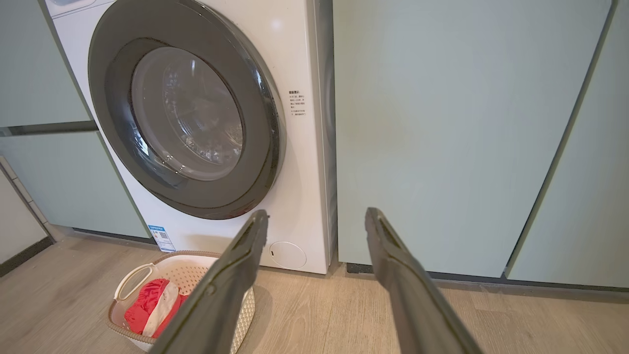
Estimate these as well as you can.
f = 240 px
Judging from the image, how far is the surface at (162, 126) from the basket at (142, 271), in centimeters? around 36.1 cm
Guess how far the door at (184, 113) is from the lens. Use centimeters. around 54.9 cm
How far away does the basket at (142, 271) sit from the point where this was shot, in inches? around 22.7 in
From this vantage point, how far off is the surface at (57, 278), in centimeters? around 78.5 cm
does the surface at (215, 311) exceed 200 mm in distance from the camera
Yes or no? no
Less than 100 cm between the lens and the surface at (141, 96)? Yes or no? yes
